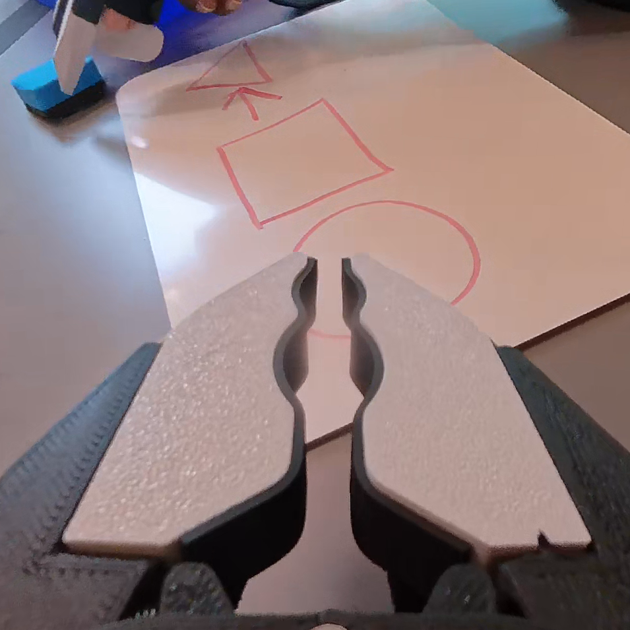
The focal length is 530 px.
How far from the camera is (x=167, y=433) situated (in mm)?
80

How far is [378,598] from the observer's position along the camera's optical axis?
0.155m

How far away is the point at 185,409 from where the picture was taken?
0.273 ft

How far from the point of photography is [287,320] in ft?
0.335

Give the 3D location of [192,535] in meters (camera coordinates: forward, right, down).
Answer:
(0.066, -0.015, 0.026)

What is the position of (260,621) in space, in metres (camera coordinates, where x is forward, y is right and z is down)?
(0.054, -0.005, 0.030)

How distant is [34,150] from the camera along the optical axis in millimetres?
353

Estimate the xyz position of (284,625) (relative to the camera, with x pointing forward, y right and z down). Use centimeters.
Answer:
(5.4, -0.3, 3.0)

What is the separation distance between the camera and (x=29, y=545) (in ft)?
0.215

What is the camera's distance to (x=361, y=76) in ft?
1.073

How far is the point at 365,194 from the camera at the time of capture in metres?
0.260

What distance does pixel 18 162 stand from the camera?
13.72 inches
